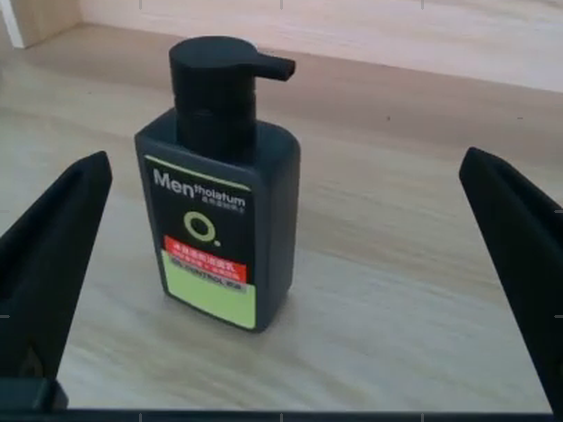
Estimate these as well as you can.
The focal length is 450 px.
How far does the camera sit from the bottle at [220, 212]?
191 mm
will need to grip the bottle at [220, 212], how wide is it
69 mm
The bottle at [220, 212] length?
129 mm
